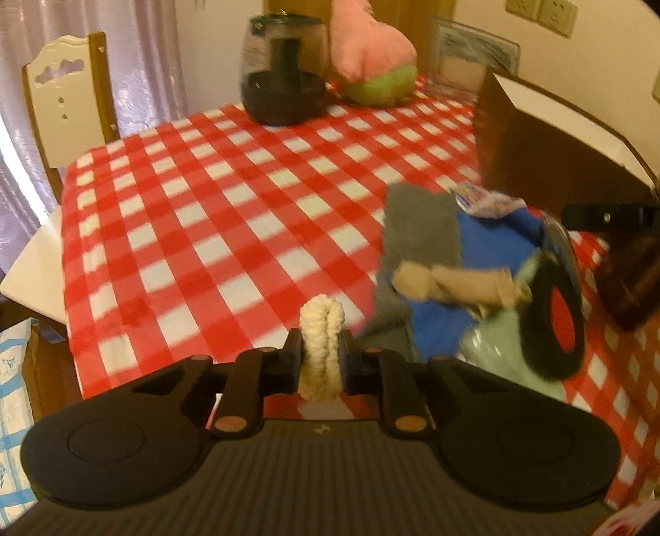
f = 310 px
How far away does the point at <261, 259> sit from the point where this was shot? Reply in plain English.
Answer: That's 25.6 cm.
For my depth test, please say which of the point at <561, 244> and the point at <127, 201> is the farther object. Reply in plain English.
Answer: Probably the point at <127, 201>.
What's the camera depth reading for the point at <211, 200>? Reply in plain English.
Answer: 29.9 cm from the camera.
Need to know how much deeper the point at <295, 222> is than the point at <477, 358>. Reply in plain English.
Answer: The point at <295, 222> is 10.7 cm farther back.
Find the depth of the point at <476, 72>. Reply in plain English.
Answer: The point at <476, 72> sits about 49.9 cm away.
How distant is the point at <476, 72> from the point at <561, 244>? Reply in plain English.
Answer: About 48.5 cm.
